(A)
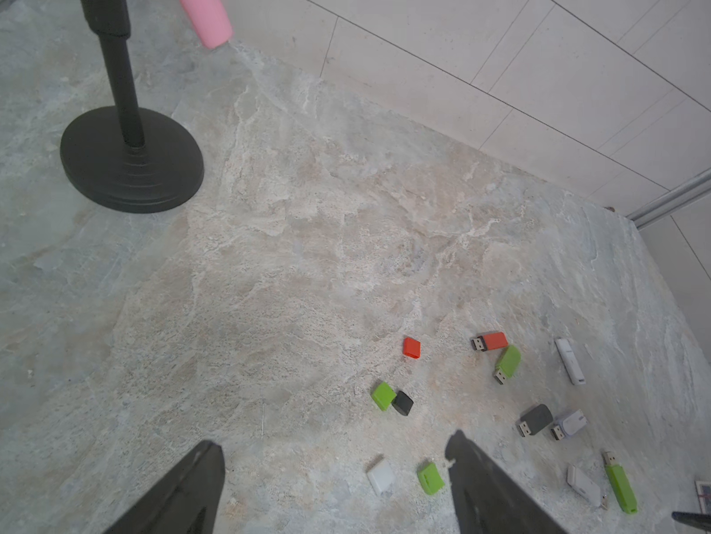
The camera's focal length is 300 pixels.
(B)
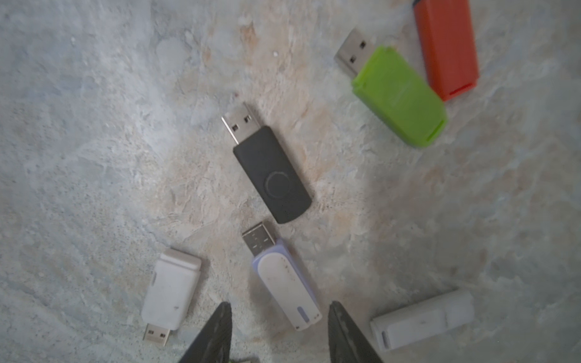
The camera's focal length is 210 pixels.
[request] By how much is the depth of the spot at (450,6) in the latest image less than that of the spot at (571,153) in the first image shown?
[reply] 20.0 inches
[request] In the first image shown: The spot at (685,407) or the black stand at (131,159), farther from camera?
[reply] The spot at (685,407)
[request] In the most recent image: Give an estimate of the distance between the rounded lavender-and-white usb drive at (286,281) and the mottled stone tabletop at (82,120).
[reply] Approximately 4.6 inches
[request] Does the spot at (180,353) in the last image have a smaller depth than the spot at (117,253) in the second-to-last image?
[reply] Yes
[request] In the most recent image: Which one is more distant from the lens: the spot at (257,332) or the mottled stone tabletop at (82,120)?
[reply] The spot at (257,332)
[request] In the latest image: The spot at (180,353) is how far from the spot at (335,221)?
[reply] Approximately 4.5 inches
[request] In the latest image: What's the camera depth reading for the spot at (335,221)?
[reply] Approximately 4.5 inches
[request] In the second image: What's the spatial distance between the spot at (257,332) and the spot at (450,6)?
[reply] Approximately 6.8 inches
